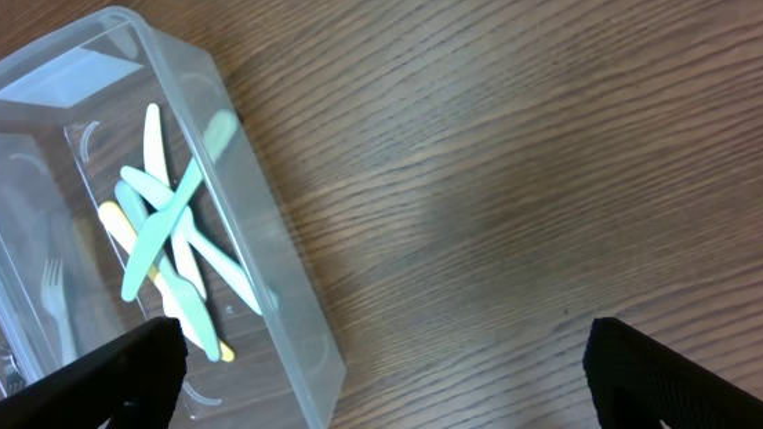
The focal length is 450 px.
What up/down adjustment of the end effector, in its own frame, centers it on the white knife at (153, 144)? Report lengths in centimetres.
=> down: 5.7 cm
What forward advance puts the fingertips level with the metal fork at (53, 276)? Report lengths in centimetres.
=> approximately 23.1 cm
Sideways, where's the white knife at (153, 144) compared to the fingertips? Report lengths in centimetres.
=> left: 18.9 cm
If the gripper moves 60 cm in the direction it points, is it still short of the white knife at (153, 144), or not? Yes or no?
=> no
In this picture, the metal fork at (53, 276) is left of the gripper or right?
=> left
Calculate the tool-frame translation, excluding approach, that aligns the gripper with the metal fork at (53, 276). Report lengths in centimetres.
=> left: 27.4 cm / down: 15.8 cm
